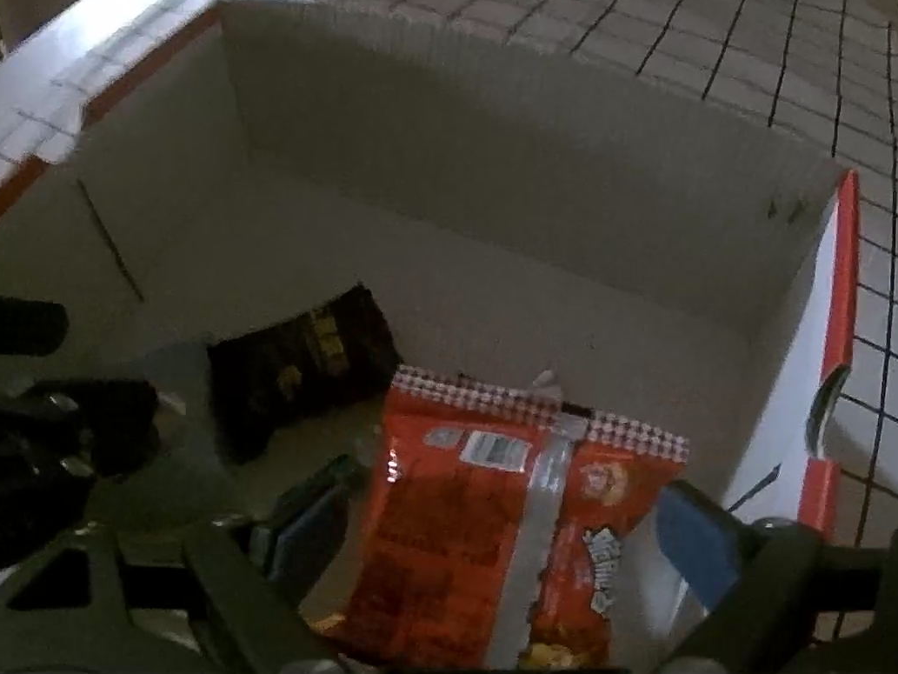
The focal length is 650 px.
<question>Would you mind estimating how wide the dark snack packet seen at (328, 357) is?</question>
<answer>Roughly 3.7 cm</answer>
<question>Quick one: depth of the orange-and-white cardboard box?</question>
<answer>Roughly 27.2 cm</answer>
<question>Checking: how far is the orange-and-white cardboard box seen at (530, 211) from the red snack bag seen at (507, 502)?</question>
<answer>Roughly 13.5 cm</answer>
